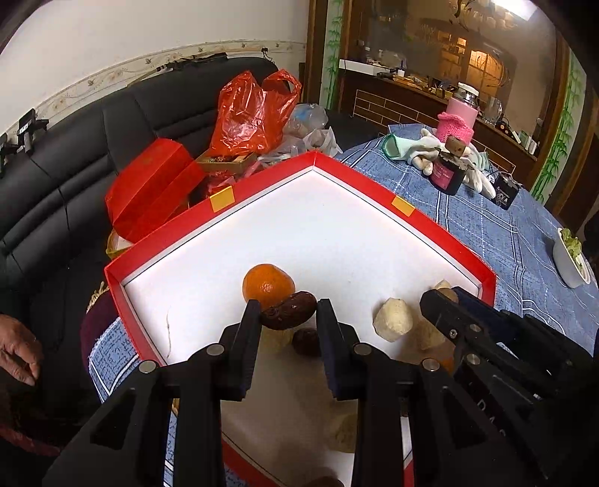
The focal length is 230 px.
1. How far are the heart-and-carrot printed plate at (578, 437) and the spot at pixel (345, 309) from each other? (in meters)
I don't see the heart-and-carrot printed plate anywhere in the frame.
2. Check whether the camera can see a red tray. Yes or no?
Yes.
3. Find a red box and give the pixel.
(157, 180)
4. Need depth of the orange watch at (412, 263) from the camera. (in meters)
I'd need a view that shows the orange watch, and this one doesn't.
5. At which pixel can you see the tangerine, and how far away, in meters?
(268, 286), 0.138 m
